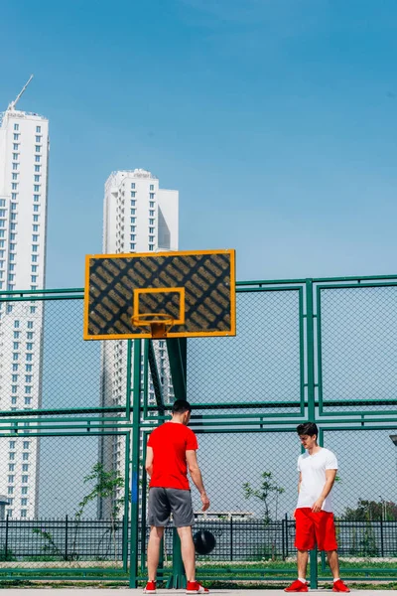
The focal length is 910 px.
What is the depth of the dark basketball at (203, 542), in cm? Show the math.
Opposite edges: (204, 529), (204, 555)
Physical size: about 27.8 cm
Size in the image = 555 - 529 = 26 px
Depth = focal length * physical size / size in the image = 910 * 27.8 / 26 = 973.0 cm
